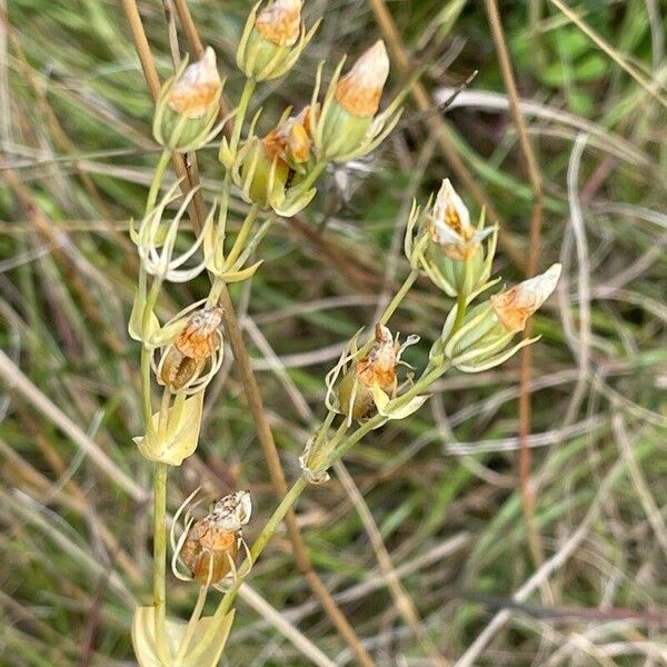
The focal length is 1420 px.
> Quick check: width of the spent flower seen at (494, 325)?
6 millimetres
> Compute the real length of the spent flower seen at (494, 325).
15 millimetres
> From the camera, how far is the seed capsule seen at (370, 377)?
141 millimetres
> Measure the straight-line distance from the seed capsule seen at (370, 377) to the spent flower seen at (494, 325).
13 millimetres
